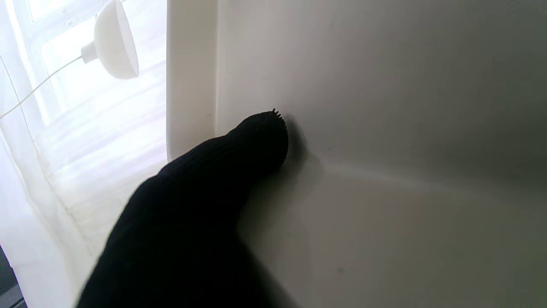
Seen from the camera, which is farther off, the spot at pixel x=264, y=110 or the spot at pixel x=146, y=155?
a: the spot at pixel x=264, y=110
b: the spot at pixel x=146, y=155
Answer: b
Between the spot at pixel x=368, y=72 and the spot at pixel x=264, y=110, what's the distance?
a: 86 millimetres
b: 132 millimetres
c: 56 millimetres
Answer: c
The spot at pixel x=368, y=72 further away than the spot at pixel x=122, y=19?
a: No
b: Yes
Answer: a
